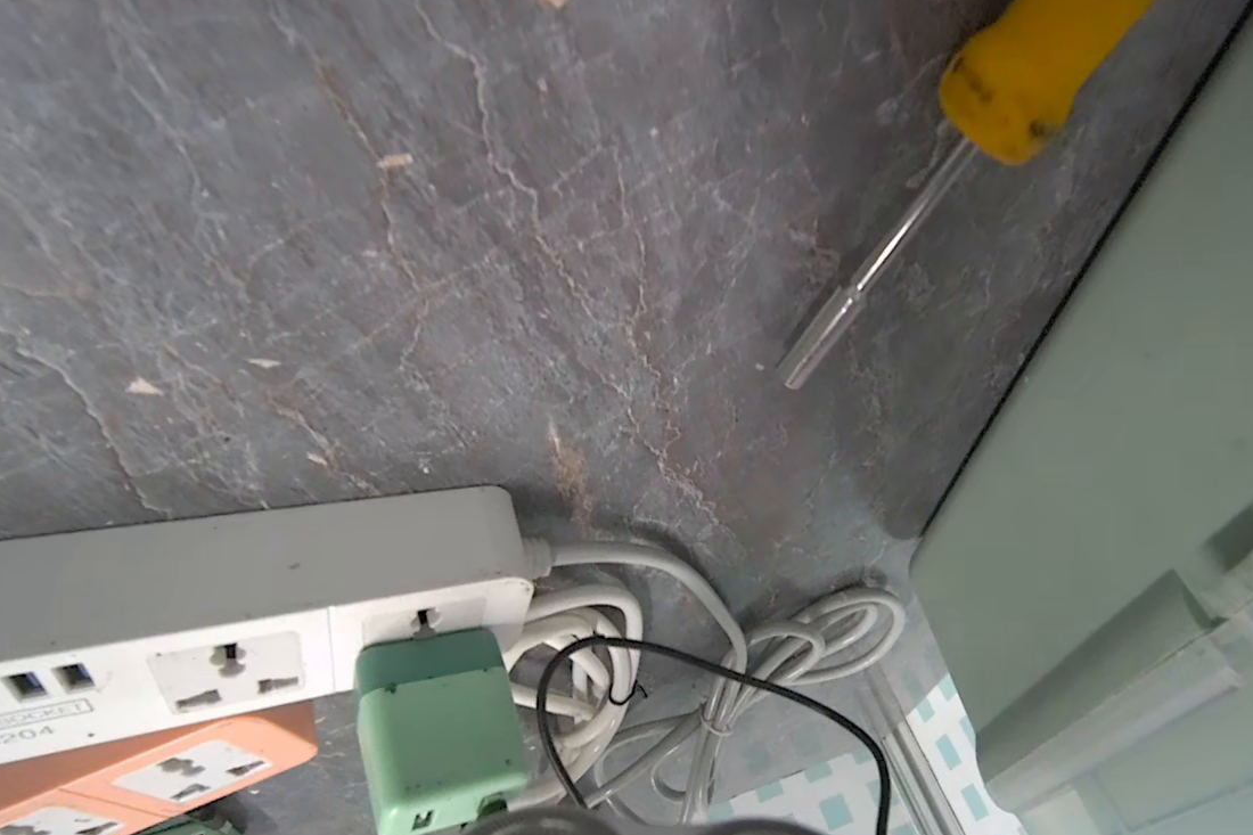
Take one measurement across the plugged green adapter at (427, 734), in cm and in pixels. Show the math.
Physical span: about 4.2 cm
Endpoints: (360, 748), (516, 716)
Span in pixels = sqrt((516 - 360)^2 + (748 - 716)^2) = 159 px
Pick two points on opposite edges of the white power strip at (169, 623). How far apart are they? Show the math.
Physical span: about 5.5 cm
Endpoints: (158, 522), (181, 725)
Span in pixels = sqrt((181 - 158)^2 + (725 - 522)^2) = 204 px
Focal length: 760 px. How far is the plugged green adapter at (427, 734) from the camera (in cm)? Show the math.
Depth = focal length * physical span / span in pixels = 760 * 4.2 / 159 = 20.1 cm
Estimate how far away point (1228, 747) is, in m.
0.245
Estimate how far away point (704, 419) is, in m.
0.242
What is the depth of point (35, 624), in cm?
17.2
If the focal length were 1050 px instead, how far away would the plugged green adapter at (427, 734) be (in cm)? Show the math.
Depth = focal length * physical span / span in pixels = 1050 * 4.2 / 159 = 27.7 cm
